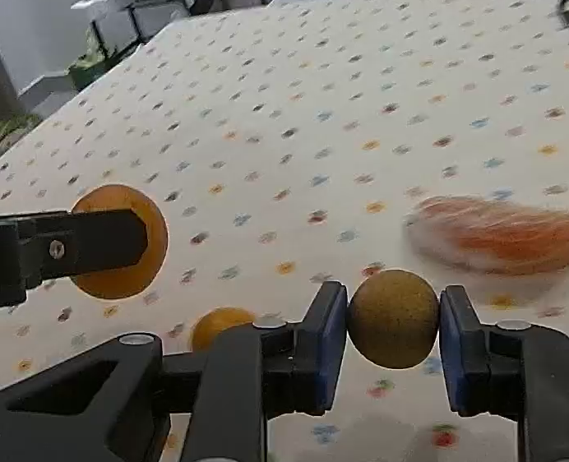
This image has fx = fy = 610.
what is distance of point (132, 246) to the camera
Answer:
0.203 m
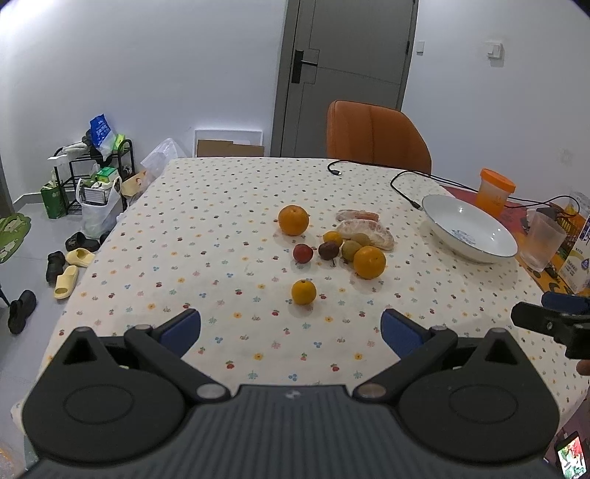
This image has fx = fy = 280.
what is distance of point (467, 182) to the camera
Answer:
1.147 m
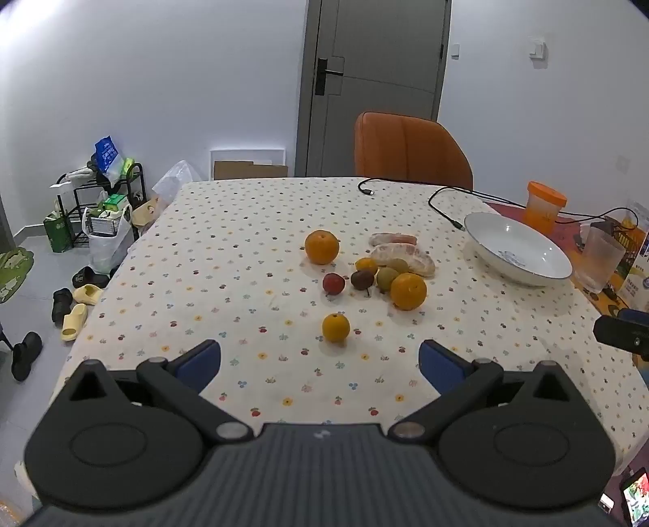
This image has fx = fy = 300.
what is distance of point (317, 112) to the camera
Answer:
1.616 m
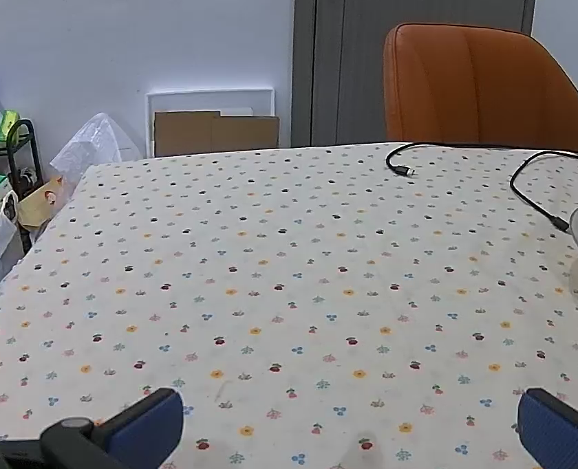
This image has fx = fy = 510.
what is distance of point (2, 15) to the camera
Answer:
1.571 m
